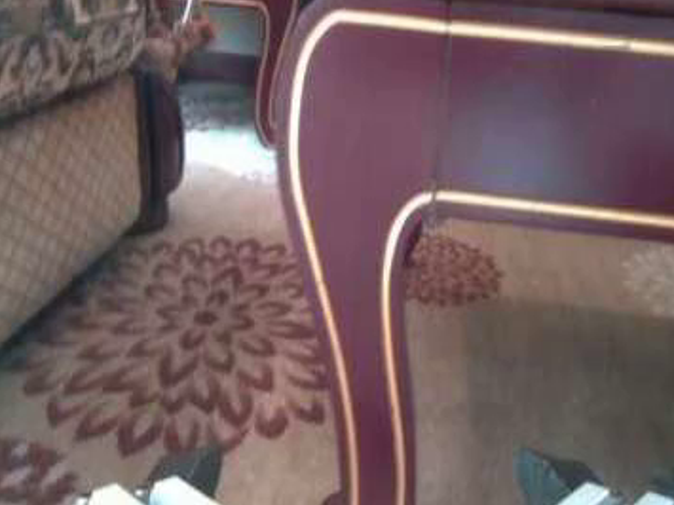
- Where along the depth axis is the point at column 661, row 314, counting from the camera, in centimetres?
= 109.6
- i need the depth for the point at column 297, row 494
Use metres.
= 0.682
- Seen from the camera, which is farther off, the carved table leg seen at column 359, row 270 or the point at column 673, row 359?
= point at column 673, row 359
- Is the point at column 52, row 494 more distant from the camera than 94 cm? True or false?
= false
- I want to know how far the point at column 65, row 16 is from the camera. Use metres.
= 0.747
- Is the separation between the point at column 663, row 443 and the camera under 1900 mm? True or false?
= true
